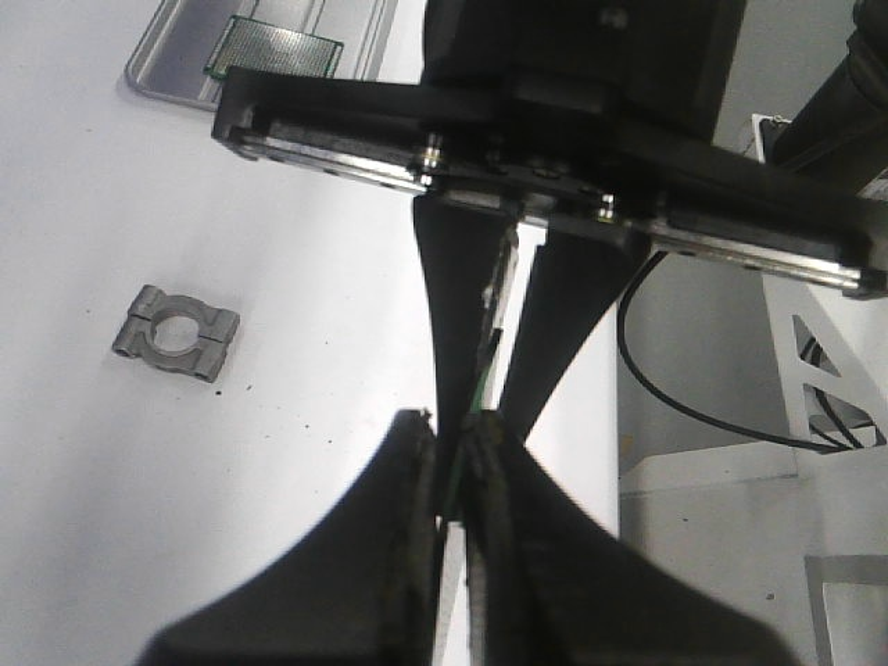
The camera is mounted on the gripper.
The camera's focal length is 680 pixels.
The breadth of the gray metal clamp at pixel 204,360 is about fifty-three millimetres.
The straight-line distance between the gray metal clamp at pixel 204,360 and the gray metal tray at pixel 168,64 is two hundred twenty millimetres.
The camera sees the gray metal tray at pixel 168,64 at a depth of four hundred fifty millimetres.
